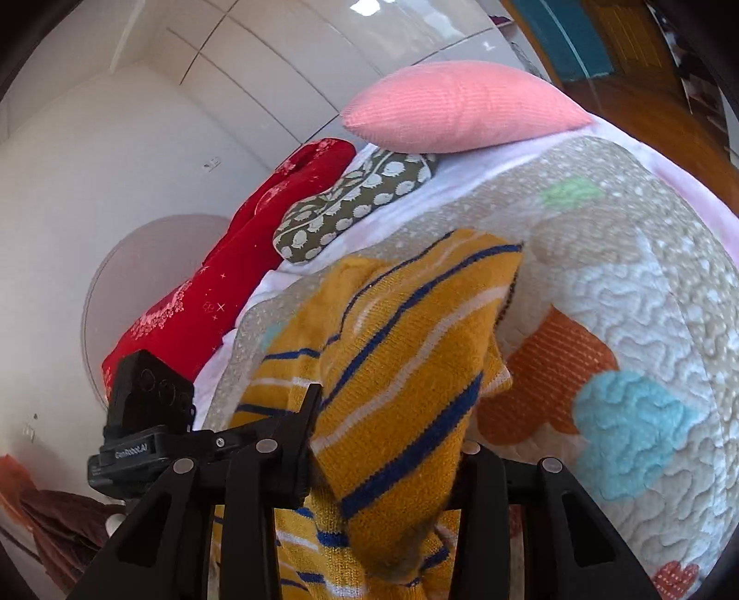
the pink pillow seen at column 462, row 106 ↔ the spotted olive pillow seen at column 355, row 203 distance	30.2 cm
distance camera to the red blanket seen at column 240, row 276	75.0 cm
the spot at column 202, row 176 observed depth	164.9 cm
distance between the spot at column 587, row 460 and the red blanket seen at column 240, row 276	82.7 cm
